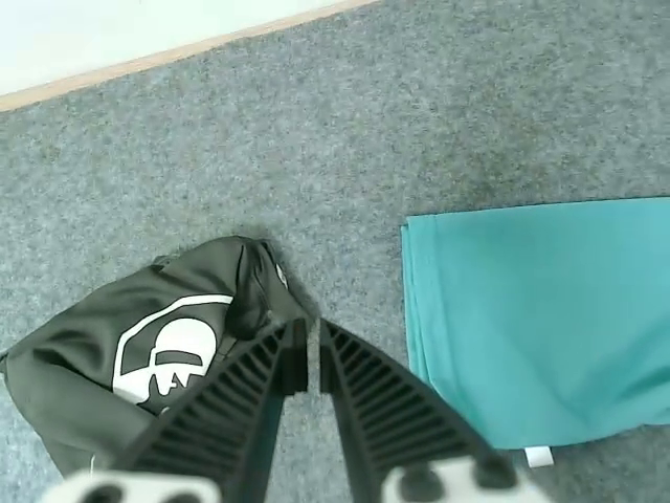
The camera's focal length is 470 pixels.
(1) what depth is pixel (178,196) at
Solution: 36.9 centimeters
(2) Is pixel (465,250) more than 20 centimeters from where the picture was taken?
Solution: Yes
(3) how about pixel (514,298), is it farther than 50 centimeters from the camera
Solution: No
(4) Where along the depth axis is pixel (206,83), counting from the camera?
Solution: 38.8 centimeters
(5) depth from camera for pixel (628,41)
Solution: 32.8 centimeters
